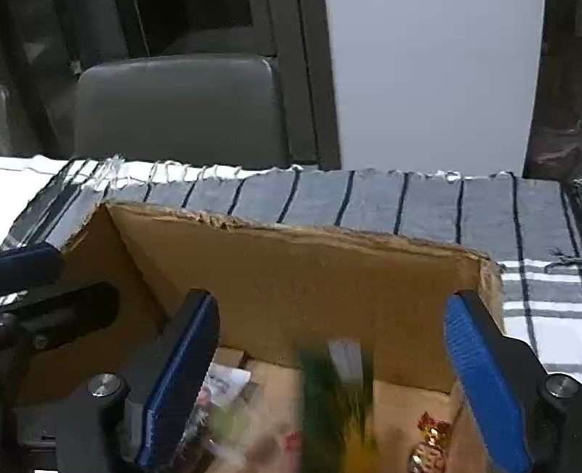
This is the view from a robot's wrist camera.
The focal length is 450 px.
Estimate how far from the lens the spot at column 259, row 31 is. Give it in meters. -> about 1.455 m
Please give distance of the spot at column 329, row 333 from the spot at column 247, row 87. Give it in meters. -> about 0.385 m
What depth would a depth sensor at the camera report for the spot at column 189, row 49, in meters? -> about 2.943 m
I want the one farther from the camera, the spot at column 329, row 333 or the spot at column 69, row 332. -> the spot at column 329, row 333
